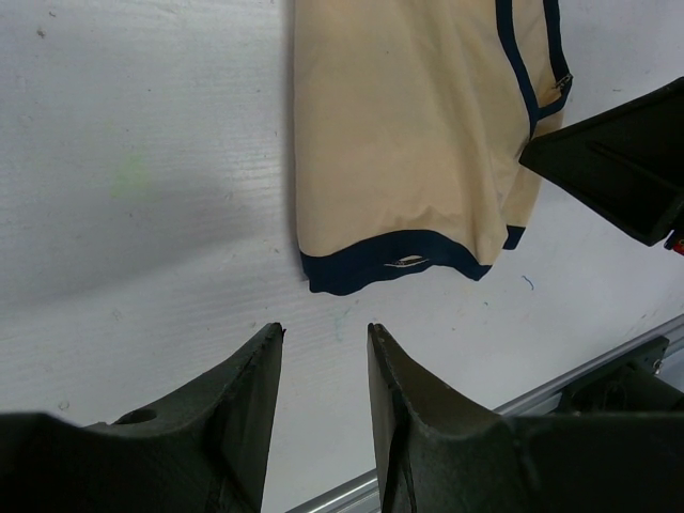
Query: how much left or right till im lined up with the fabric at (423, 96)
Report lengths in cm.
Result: Right by 4.4 cm
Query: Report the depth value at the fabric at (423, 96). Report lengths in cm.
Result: 19.5 cm
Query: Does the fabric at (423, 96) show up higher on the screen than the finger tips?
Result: Yes
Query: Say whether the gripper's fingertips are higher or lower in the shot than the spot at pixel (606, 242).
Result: Lower
